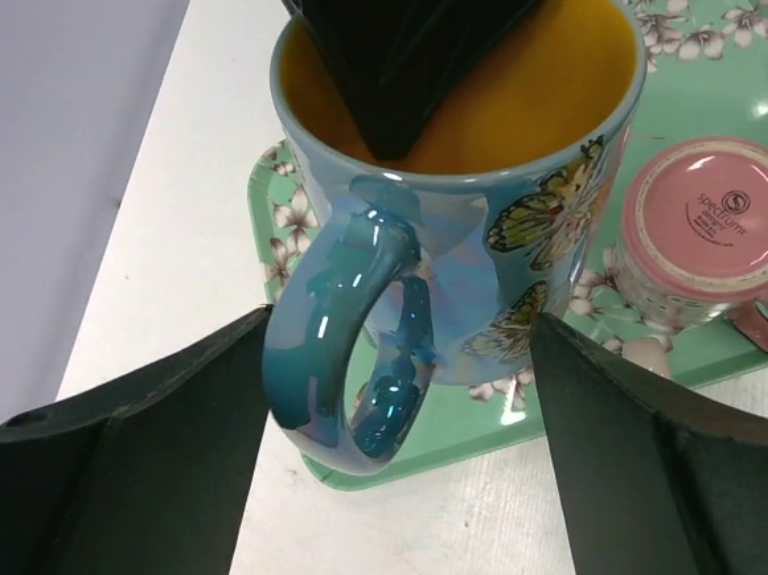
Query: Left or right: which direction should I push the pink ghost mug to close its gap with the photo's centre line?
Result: Left
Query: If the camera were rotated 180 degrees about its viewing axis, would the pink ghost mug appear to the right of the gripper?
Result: No
